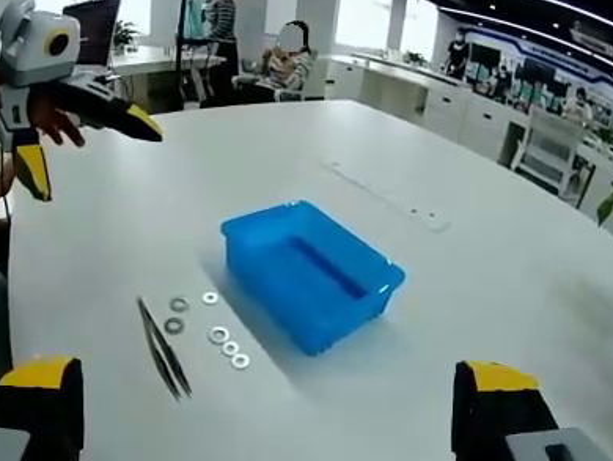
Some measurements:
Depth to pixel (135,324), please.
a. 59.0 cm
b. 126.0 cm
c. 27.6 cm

c. 27.6 cm

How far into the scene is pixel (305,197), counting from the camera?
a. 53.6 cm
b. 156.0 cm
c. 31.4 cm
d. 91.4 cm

a. 53.6 cm

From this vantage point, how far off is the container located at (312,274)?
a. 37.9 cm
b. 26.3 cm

a. 37.9 cm

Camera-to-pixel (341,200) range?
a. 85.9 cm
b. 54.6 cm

b. 54.6 cm

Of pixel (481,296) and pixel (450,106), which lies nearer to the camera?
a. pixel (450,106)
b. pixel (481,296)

b. pixel (481,296)

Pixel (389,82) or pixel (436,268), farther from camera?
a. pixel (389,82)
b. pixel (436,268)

a. pixel (389,82)

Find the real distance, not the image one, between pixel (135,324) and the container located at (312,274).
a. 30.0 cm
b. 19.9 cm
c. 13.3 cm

b. 19.9 cm

